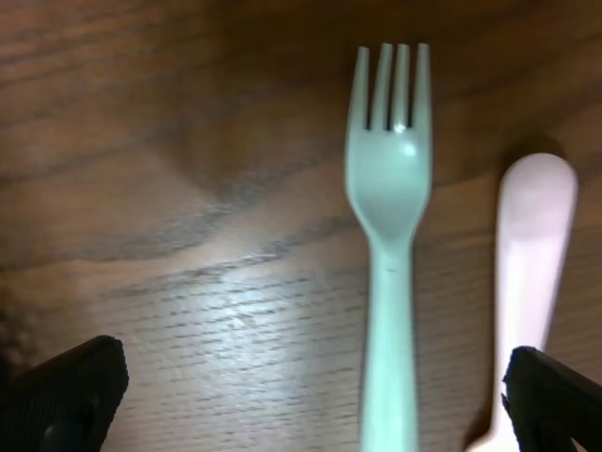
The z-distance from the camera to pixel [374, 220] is 13cm.
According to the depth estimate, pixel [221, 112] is 13cm from the camera.
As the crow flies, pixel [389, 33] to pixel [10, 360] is 18cm.
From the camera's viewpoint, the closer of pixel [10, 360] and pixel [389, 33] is pixel [389, 33].
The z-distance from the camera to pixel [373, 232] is 13cm.
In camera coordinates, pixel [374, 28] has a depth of 12cm.
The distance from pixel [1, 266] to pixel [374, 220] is 13cm.
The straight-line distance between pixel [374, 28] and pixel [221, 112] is 5cm.
